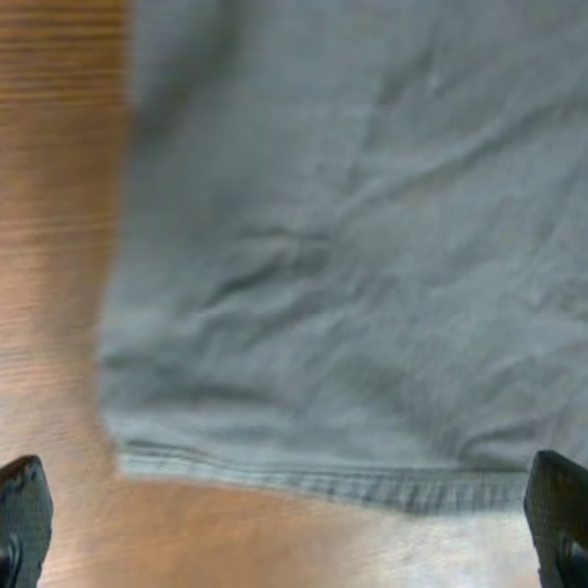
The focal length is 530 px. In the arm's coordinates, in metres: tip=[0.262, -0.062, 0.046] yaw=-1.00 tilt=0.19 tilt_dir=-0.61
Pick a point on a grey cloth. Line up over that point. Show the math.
Grey cloth: at (463, 267)
Spot straight below the gripper: (251, 338)
Gap right in the picture ≈ 0.060 m
Gap up in the picture ≈ 0.018 m
Picture right, in the arm's axes = (cos(yaw), sin(yaw)) = (cos(-1.00), sin(-1.00)) = (0.540, -0.841)
Picture up, in the arm's axes = (-sin(yaw), cos(yaw)) = (0.841, 0.540)
Move = gap right × picture right + gap up × picture up = 0.060 × (0.540, -0.841) + 0.018 × (0.841, 0.540) = (0.048, -0.041) m
Target = tip + move = (0.262, -0.062) + (0.048, -0.041) = (0.310, -0.103) m
Distance to move = √(0.048² + (-0.041)²) = 0.063 m
Lined up before moving (within 0.02 m)? 0.063 ≥ 0.02, so no
